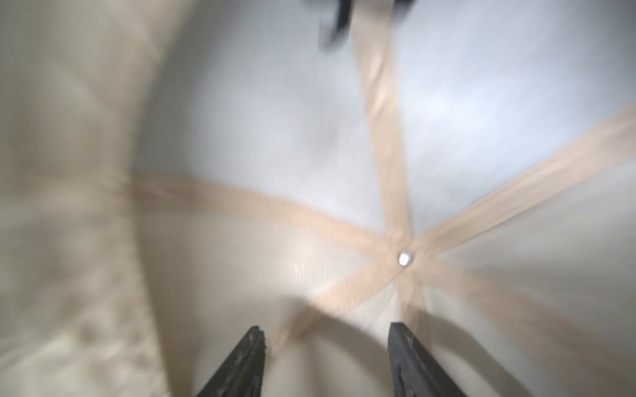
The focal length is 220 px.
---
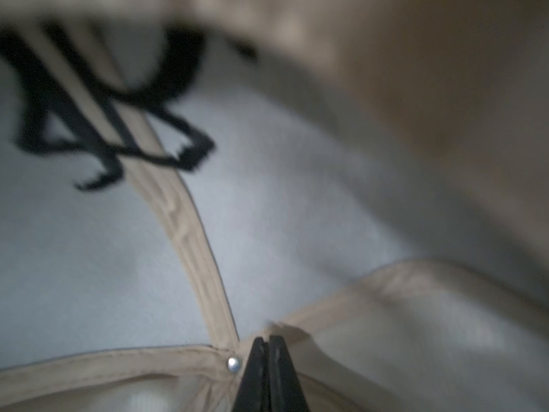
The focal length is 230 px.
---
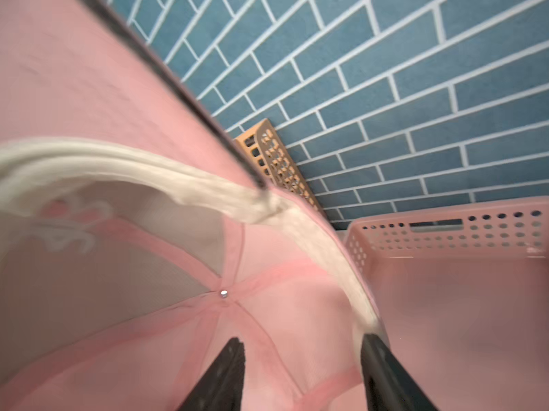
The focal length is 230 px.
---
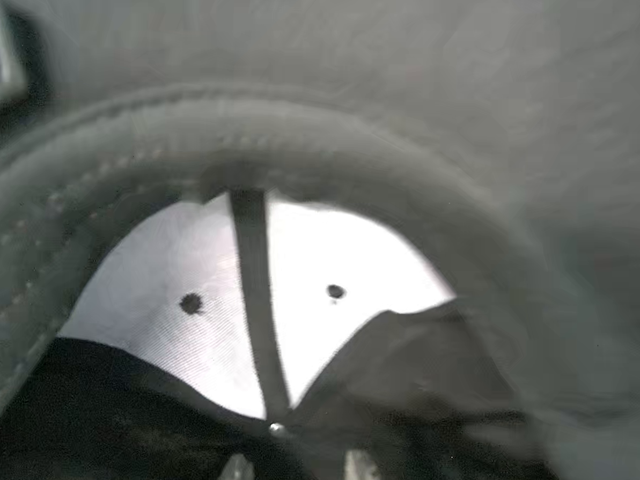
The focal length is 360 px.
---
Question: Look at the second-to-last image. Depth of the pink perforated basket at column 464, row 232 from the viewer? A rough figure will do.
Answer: 31 centimetres

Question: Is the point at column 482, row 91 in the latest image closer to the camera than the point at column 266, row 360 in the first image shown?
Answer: Yes

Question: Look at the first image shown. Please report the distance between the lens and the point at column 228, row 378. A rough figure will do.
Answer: 7 centimetres

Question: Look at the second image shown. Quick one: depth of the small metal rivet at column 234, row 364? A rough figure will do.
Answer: 10 centimetres

